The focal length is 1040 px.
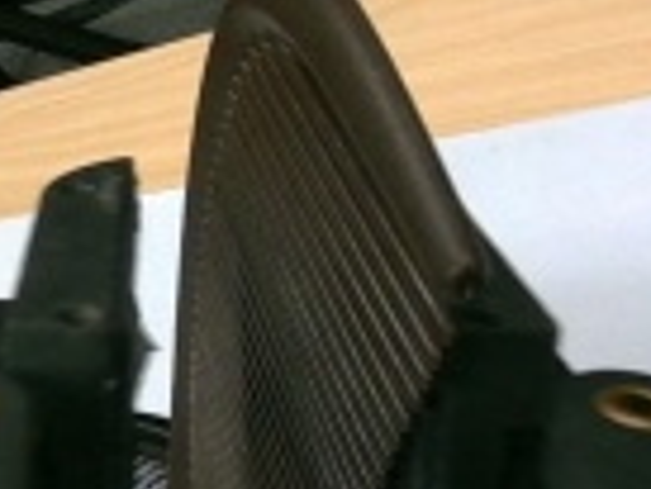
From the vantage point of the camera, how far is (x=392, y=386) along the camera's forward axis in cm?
8.5

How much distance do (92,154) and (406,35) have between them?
0.468 feet

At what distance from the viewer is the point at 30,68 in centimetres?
170.3

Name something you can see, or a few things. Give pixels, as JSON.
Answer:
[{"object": "comb", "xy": [311, 329]}]

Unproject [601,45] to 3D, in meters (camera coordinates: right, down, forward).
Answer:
(0.084, -0.063, 0.337)

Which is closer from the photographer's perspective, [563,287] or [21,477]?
[21,477]

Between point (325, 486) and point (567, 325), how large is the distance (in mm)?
183

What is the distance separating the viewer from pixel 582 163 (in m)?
0.290

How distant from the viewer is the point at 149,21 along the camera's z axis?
1.607 metres

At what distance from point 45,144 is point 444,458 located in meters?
0.396

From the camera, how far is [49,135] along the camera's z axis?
45.6 centimetres

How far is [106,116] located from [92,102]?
0.054 ft

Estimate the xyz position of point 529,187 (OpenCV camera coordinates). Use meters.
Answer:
(0.054, -0.016, 0.293)

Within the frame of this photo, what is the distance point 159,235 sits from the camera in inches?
13.93

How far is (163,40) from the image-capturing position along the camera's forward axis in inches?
61.48

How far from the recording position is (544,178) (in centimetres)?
29.2
